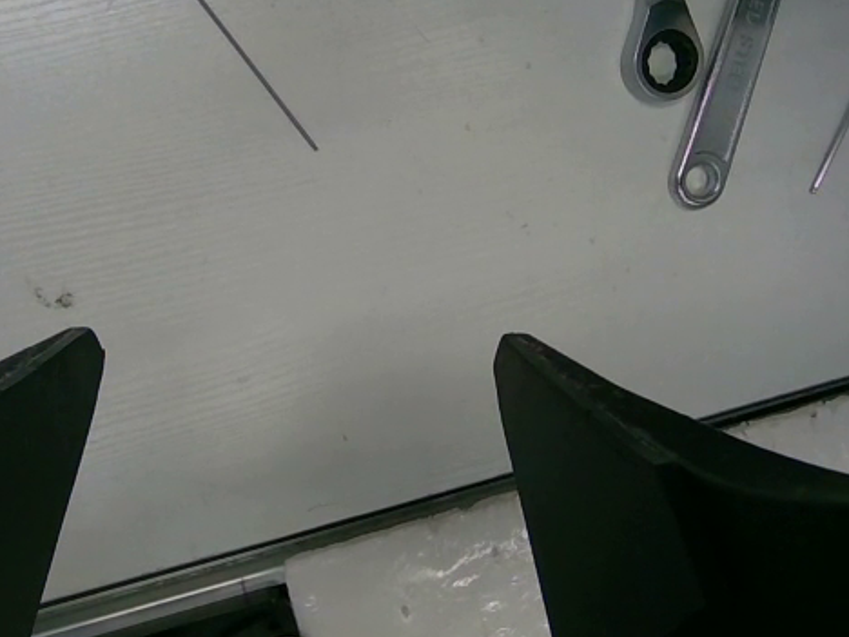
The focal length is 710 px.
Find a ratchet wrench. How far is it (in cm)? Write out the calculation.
Pixel: (715, 126)
Endpoints: (720, 31), (766, 45)
Size in pixels = √((766 - 720)² + (45 - 31)²) = 48 px
Actual size ≈ 2.4 cm
Depth = focal length · actual size / size in pixels = 710 · 2.4 / 48 = 35.5 cm
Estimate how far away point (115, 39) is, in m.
0.29
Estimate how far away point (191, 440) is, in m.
0.33
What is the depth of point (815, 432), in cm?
37.3
